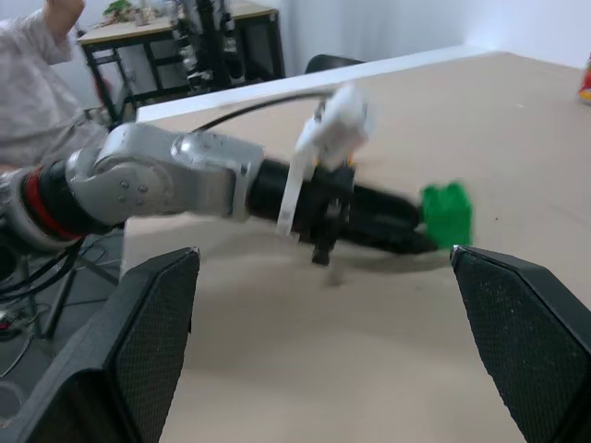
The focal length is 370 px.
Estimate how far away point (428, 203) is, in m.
0.27
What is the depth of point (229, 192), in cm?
26.1
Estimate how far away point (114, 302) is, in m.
0.07
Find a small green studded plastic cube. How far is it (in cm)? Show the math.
Location: (446, 208)
Edge pixels: (423, 219), (472, 212)
Size in the image = √((472 − 423)² + (219 − 212)²) = 49 px
Physical size ≈ 3.3 cm
Distance from the camera = focal length × physical size ÷ size in the image = 370 × 3.3 ÷ 49 = 24.9 cm
